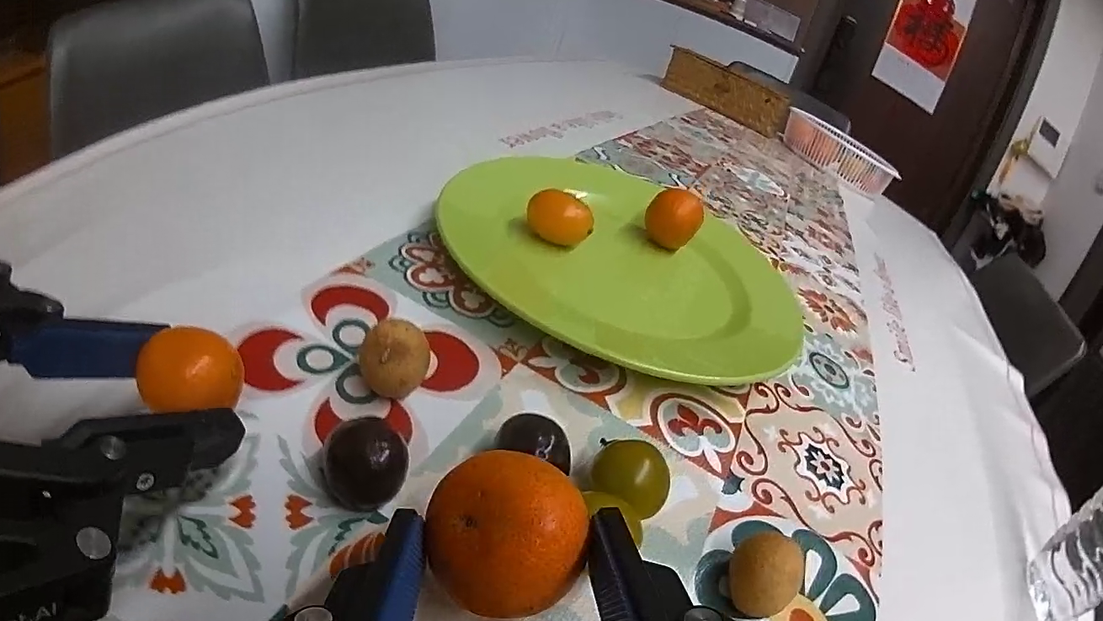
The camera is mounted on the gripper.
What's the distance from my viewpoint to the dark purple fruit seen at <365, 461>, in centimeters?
14.5

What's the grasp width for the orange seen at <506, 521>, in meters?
0.037

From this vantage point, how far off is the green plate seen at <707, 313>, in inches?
10.7

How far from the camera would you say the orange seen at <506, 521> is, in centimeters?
10.7

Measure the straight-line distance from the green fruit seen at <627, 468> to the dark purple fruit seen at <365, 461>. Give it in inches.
3.2

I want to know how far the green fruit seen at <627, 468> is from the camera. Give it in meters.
0.159

